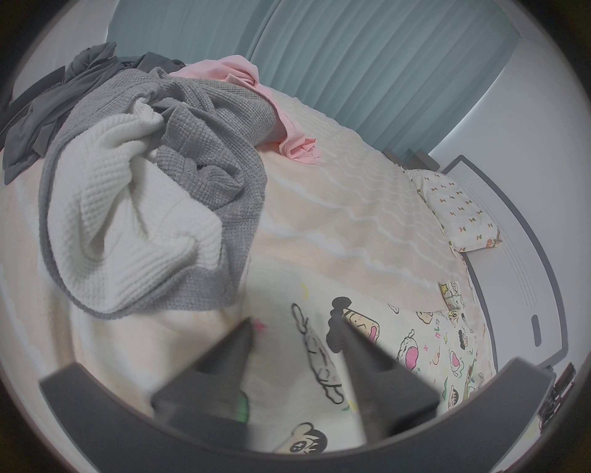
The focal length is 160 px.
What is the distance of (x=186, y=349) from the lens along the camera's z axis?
6.7 centimetres

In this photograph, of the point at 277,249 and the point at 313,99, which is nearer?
the point at 277,249

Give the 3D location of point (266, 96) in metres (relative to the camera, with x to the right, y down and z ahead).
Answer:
(-0.035, -0.175, 0.158)

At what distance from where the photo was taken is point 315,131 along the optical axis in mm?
433

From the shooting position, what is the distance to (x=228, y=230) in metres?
0.110

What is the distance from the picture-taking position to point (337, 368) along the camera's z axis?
0.297 feet

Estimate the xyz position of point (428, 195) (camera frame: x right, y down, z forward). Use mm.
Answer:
(773, -238, 733)

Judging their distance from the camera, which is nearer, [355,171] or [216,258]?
[216,258]

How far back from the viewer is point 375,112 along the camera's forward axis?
3.163ft

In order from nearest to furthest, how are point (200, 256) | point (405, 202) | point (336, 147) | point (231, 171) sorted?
1. point (200, 256)
2. point (231, 171)
3. point (336, 147)
4. point (405, 202)

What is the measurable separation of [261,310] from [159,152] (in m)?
0.124

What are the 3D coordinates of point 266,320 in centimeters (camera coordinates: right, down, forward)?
(-1.9, 5.5, 9.6)

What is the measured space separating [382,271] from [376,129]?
4.636 feet

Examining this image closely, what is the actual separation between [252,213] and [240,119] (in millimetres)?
117

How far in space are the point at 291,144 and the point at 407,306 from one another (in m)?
0.282

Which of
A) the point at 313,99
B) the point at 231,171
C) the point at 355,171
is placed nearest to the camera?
the point at 231,171

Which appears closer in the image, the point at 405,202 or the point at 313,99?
the point at 405,202

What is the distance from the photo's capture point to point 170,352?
0.061 meters

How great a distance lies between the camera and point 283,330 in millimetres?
95

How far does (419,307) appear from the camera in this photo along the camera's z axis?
18.5 cm

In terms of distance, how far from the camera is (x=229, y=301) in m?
0.089

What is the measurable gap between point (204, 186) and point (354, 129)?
1424 mm

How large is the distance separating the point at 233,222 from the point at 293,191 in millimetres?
101
